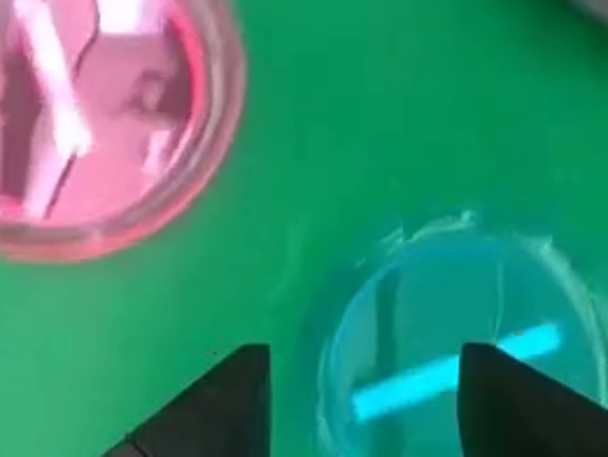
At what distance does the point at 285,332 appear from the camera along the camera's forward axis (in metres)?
0.329

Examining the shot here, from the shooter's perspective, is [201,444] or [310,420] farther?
[310,420]

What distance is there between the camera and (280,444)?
319 millimetres

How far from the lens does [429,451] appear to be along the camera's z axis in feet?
1.079

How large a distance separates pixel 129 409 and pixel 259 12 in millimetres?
188

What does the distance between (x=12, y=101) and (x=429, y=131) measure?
188 mm

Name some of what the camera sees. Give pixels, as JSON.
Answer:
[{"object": "clear cyan plate", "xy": [413, 327]}]

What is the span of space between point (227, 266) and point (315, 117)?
0.264ft

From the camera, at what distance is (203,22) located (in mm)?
348

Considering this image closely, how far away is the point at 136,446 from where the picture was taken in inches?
2.85

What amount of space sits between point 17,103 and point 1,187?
0.038 m

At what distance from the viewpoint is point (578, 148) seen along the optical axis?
370 mm

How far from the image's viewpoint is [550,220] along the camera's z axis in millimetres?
359

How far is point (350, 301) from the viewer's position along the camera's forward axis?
33.6cm

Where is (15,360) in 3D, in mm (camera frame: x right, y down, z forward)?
(-120, 55, 309)

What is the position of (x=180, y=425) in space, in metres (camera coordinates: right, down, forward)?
(-0.013, 0.020, 0.077)

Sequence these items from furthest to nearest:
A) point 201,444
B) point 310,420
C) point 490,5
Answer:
point 490,5, point 310,420, point 201,444

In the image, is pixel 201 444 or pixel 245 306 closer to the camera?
pixel 201 444
